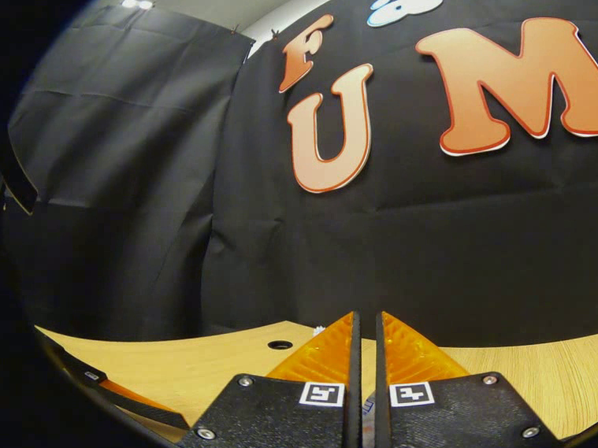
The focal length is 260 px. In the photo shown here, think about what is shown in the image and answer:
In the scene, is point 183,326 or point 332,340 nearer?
point 332,340

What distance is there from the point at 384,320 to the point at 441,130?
1.189 feet

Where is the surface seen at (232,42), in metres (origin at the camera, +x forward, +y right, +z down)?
(0.838, -0.384, -0.908)

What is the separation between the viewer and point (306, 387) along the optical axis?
0.071 meters

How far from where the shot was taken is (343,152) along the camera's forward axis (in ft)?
1.629

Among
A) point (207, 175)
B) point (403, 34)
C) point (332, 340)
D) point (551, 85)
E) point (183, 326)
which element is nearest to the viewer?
point (332, 340)

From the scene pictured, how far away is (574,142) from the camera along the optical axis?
164mm

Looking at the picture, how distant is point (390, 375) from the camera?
78 millimetres

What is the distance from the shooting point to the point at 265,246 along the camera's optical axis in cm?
64.3

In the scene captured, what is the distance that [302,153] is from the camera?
0.594 m

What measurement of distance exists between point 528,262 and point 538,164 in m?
0.163

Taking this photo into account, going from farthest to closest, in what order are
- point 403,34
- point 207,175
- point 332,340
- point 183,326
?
point 207,175 → point 183,326 → point 403,34 → point 332,340

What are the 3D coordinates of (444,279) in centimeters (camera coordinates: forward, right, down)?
(33.8, 22.3, 10.6)

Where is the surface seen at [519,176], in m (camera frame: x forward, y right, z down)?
(0.243, 0.302, -0.073)

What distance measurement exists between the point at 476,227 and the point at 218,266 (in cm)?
66.0

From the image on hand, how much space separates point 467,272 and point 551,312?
16.2 centimetres

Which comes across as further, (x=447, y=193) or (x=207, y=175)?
(x=207, y=175)

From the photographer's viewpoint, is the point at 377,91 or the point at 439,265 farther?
the point at 377,91

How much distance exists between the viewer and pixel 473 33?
0.811 feet

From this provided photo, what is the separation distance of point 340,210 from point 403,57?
395 millimetres

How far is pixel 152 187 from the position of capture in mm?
706

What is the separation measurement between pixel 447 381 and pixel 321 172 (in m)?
0.521

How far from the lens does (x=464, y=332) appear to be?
30.7 cm
